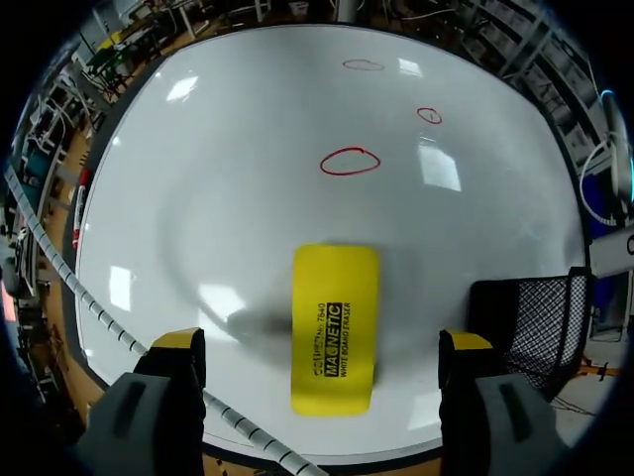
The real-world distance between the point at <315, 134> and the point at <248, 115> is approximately 2.8 inches.
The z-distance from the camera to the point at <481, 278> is 5.6 inches.
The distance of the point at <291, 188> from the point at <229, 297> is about 3.6 inches.
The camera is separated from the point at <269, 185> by 6.0 inches.
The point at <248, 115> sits 6.5 inches from the camera.
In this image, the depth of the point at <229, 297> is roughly 5.4 inches.
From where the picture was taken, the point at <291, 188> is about 6.0 inches away.
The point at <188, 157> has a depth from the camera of 6.2 inches.
